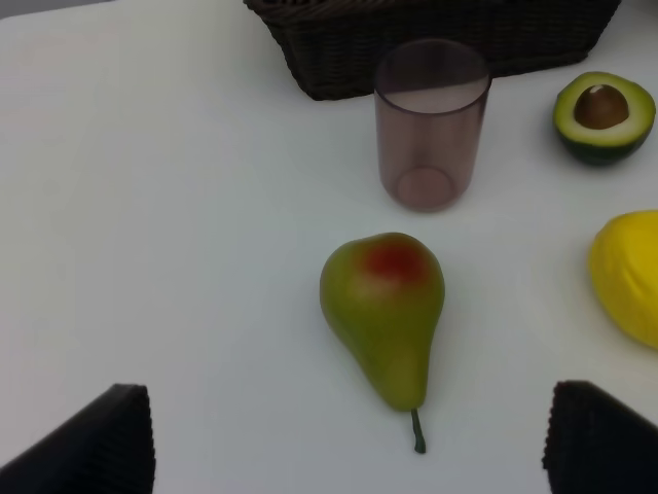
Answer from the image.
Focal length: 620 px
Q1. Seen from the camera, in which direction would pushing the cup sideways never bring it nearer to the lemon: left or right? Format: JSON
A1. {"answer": "left"}

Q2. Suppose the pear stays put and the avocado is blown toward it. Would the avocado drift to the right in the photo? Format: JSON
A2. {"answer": "no"}

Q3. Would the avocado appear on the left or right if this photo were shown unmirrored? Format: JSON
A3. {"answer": "right"}

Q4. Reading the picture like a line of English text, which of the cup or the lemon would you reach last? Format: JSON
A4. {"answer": "the lemon"}

